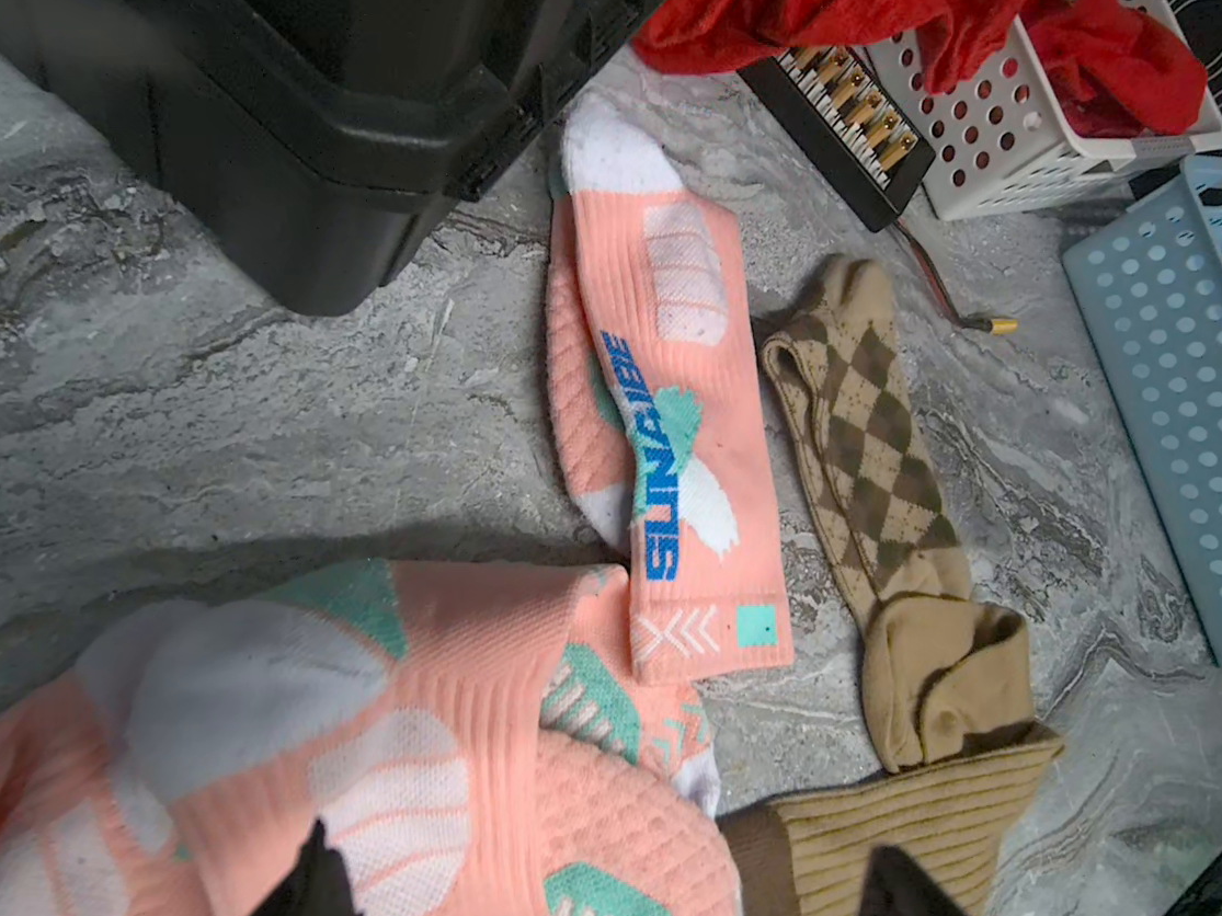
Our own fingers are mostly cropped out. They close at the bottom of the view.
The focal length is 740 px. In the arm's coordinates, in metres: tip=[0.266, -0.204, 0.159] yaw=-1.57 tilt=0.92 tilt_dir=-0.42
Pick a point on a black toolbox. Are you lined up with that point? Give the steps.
Black toolbox: at (316, 34)
Spot straight below the gripper: (397, 826)
Offset right in the image: about -0.051 m
Offset up in the image: about 0.138 m
Image right, in the arm's axes = (cos(yaw), sin(yaw)) = (cos(-1.57), sin(-1.57)) = (0.001, -1.000)
Image up, in the arm's axes = (-sin(yaw), cos(yaw)) = (1.000, 0.001)
Move = offset right * image right + offset up * image up = -0.051 * (0.001, -1.000) + 0.138 * (1.000, 0.001) = (0.138, 0.051) m
New position = tip + move = (0.266, -0.204) + (0.138, 0.051) = (0.404, -0.153) m
Distance to move = sqrt(0.138^2 + 0.051^2) = 0.147 m
Lined up (within 0.02 m)? 0.147 >= 0.02, so no
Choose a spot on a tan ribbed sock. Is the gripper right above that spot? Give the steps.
Tan ribbed sock: at (937, 810)
Spot straight below the gripper: (397, 826)
Offset right in the image: about 0.224 m
Offset up in the image: about -0.003 m
Image right, in the arm's axes = (cos(yaw), sin(yaw)) = (cos(-1.57), sin(-1.57)) = (0.001, -1.000)
Image up, in the arm's axes = (-sin(yaw), cos(yaw)) = (1.000, 0.001)
Move = offset right * image right + offset up * image up = 0.224 * (0.001, -1.000) + (-0.003) * (1.000, 0.001) = (-0.003, -0.224) m
New position = tip + move = (0.266, -0.204) + (-0.003, -0.224) = (0.263, -0.428) m
Distance to move = sqrt((-0.003)^2 + (-0.224)^2) = 0.224 m
Lined up (within 0.02 m)? 0.224 >= 0.02, so no
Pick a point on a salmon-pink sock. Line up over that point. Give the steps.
Salmon-pink sock: at (660, 249)
Spot straight below the gripper: (397, 826)
Offset right in the image: about 0.085 m
Offset up in the image: about 0.198 m
Image right, in the arm's axes = (cos(yaw), sin(yaw)) = (cos(-1.57), sin(-1.57)) = (0.001, -1.000)
Image up, in the arm's axes = (-sin(yaw), cos(yaw)) = (1.000, 0.001)
Move = offset right * image right + offset up * image up = 0.085 * (0.001, -1.000) + 0.198 * (1.000, 0.001) = (0.198, -0.085) m
New position = tip + move = (0.266, -0.204) + (0.198, -0.085) = (0.464, -0.289) m
Distance to move = sqrt(0.198^2 + (-0.085)^2) = 0.215 m
Lined up before moving (within 0.02 m)? 0.215 >= 0.02, so no
